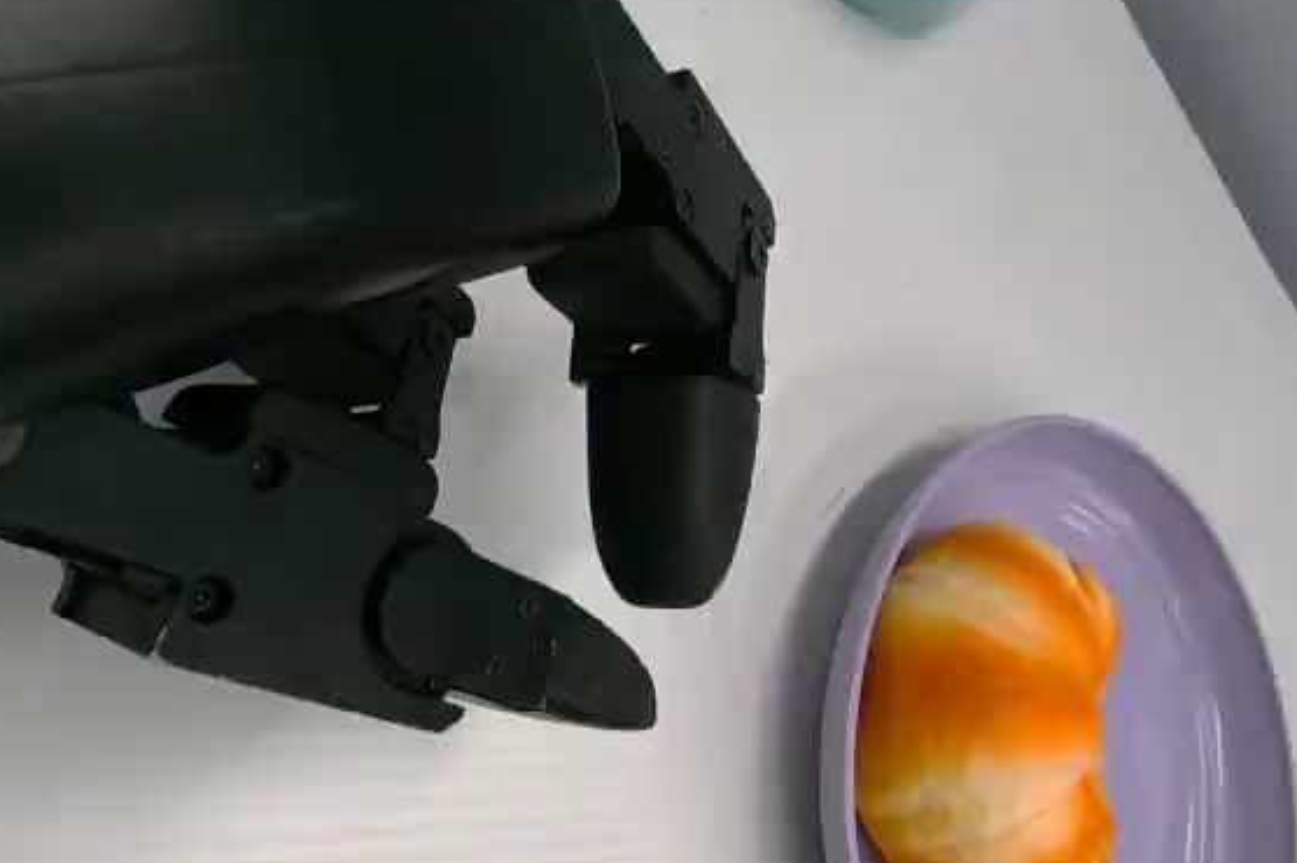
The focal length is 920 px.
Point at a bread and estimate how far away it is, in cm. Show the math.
Position in the image: (985, 812)
Edge pixels: (857, 739), (1102, 745)
Apparent size = √((1102 − 857)² + (745 − 739)²) = 245 px
Real size ≈ 5.5 cm
Depth = focal length × real size ÷ apparent size = 920 × 5.5 ÷ 245 = 20.7 cm
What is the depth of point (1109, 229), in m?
0.341
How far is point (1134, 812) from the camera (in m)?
0.281
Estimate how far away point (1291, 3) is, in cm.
36.8
